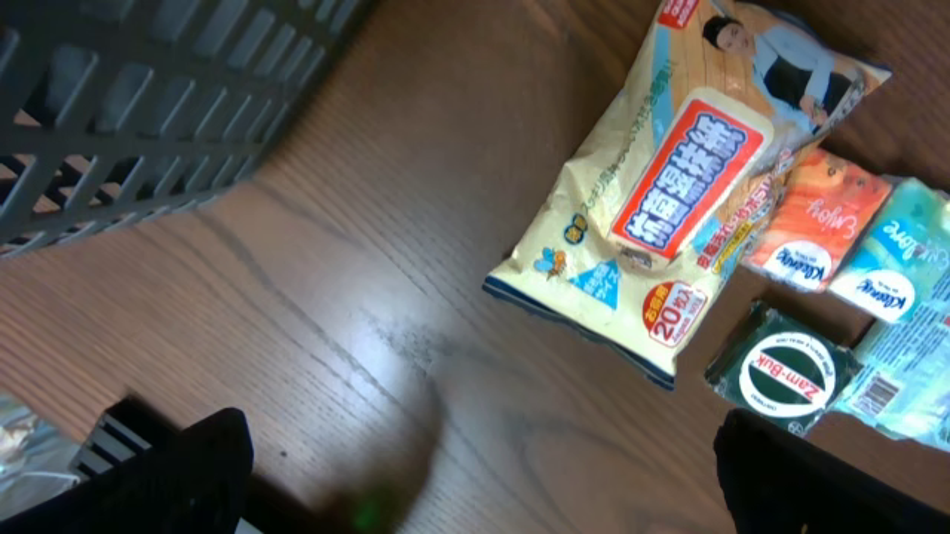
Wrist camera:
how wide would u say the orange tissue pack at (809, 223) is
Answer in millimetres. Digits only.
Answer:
48
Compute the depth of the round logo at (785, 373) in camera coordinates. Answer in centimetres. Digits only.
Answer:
28.9
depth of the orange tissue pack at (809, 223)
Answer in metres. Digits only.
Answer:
0.268
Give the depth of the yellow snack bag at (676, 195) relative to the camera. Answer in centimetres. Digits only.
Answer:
26.6
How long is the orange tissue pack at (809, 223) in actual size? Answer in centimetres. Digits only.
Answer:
7.4
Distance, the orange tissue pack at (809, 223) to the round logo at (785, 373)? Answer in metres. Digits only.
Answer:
0.091
